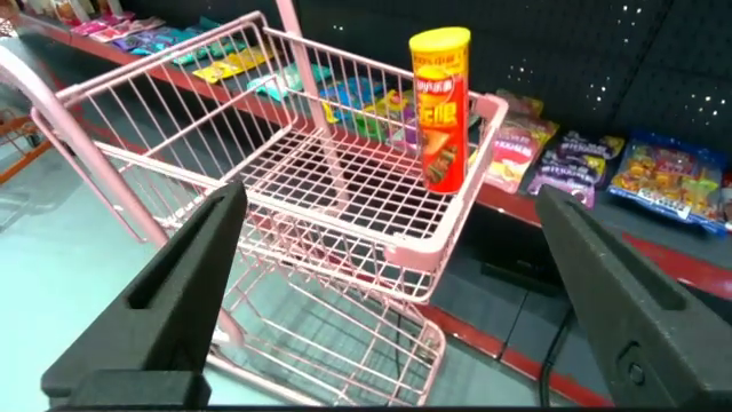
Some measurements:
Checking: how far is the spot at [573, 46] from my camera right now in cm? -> 75.2 cm
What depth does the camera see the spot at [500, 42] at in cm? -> 82.6 cm
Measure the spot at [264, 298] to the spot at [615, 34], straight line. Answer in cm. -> 105.1 cm
